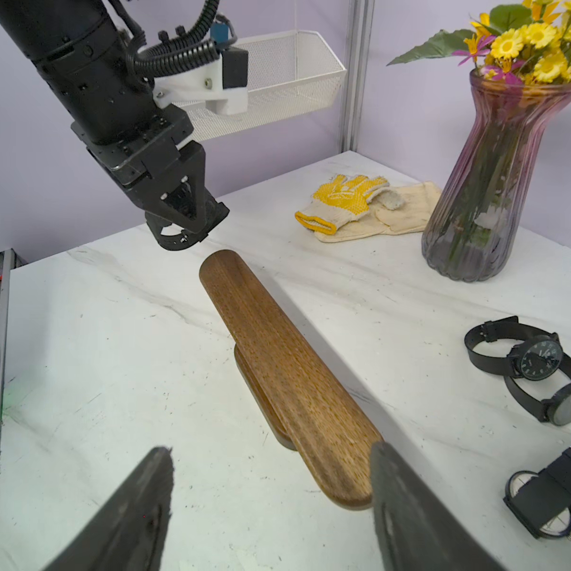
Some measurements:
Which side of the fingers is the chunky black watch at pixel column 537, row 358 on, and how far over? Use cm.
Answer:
24.0 right
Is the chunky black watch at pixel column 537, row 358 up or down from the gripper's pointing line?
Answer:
down
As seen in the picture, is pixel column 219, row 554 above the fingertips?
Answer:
no
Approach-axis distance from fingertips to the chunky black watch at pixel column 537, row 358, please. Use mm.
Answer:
166
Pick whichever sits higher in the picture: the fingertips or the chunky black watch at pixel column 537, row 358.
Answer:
the chunky black watch at pixel column 537, row 358
